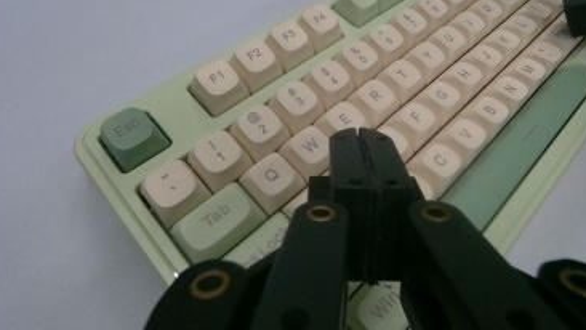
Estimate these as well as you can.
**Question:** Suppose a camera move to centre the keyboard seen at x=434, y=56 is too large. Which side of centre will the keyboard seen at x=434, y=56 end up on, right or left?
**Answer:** left

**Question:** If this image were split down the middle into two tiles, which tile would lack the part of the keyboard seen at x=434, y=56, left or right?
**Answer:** left

